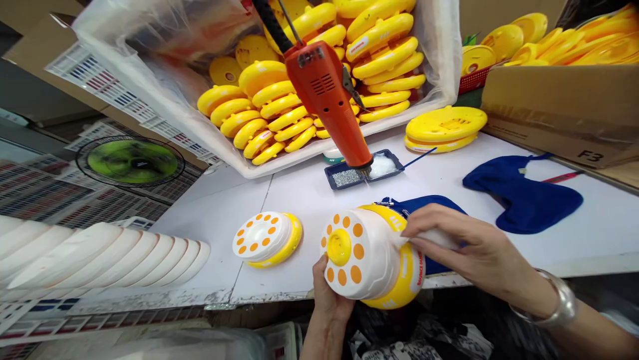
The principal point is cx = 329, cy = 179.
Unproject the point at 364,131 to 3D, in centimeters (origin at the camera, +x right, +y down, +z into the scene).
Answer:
(12.3, -21.9, 54.5)

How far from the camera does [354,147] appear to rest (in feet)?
0.69

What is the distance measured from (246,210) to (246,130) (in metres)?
0.41

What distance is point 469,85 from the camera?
62.4 centimetres

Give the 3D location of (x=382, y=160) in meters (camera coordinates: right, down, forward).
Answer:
(0.169, -0.078, 0.498)

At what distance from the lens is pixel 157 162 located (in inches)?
47.36

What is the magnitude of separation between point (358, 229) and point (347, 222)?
0.03 metres

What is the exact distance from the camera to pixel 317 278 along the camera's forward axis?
0.25 metres

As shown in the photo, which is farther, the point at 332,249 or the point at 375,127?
the point at 375,127

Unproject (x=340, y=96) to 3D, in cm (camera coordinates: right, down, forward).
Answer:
(1.2, -11.0, 15.8)

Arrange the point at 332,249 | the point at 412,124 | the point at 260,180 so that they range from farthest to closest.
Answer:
the point at 260,180, the point at 412,124, the point at 332,249

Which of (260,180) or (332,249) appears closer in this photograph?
(332,249)

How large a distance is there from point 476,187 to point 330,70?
416 millimetres

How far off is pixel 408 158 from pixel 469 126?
178mm

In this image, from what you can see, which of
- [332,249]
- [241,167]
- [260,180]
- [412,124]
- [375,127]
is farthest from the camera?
[260,180]

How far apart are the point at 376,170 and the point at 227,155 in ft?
1.80

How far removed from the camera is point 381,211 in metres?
0.25

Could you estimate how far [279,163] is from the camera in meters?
0.63

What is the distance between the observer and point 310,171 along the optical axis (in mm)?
683

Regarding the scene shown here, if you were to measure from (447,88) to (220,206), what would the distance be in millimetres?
1060

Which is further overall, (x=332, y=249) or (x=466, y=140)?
(x=466, y=140)

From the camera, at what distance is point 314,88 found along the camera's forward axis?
14.6 centimetres

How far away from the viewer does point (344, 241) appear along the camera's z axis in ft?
0.76
